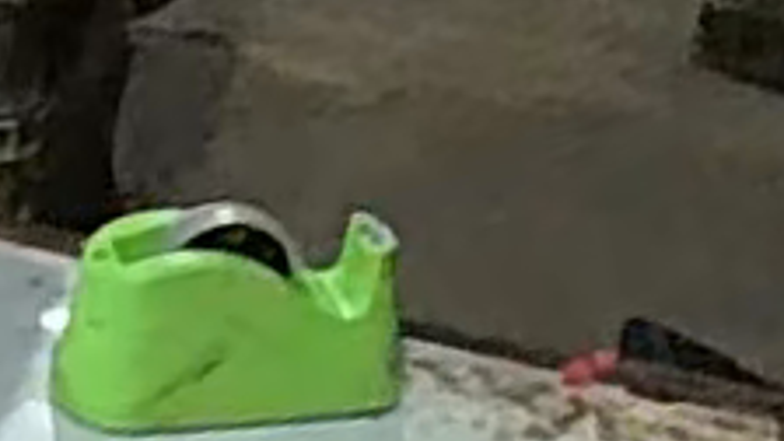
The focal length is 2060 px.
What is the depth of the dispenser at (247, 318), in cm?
121.0
